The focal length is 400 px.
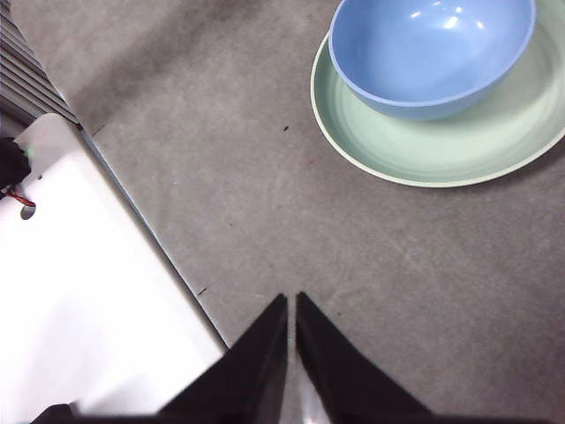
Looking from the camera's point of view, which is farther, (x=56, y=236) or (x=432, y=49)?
(x=56, y=236)

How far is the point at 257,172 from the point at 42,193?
243mm

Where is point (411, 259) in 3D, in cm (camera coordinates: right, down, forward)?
(8.8, 3.5, 28.7)

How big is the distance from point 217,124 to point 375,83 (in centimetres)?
15.2

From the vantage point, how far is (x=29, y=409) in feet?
1.116

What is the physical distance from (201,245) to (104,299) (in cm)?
10.1

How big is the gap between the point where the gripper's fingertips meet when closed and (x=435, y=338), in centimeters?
18.0

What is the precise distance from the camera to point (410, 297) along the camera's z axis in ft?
0.914

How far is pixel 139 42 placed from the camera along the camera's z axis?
1.498 feet

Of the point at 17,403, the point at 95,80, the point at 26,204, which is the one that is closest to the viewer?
the point at 17,403

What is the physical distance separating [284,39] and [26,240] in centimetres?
33.0

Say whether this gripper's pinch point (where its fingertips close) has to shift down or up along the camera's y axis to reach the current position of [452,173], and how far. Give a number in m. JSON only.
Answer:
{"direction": "up", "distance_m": 0.057}

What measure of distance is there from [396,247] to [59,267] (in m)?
0.313

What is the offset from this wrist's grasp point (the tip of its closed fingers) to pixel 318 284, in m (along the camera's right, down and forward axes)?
(0.021, 0.027, 0.178)

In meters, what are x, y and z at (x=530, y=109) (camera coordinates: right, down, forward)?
(0.175, -0.073, 0.291)

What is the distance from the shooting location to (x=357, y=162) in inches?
11.99

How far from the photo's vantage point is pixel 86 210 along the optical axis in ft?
1.298

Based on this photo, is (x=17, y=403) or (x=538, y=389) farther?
(x=17, y=403)

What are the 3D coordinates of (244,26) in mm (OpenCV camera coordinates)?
(-46, -191, 414)

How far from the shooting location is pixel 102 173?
407 mm

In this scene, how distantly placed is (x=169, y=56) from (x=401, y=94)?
25.7cm

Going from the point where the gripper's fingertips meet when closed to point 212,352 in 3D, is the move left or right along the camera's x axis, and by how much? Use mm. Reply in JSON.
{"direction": "left", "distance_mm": 61}

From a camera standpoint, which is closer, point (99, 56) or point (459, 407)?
point (459, 407)

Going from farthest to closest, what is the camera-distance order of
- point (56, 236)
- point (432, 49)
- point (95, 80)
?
1. point (95, 80)
2. point (56, 236)
3. point (432, 49)

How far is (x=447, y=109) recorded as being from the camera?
0.872 feet

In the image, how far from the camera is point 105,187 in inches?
15.68

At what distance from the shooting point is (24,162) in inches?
17.35
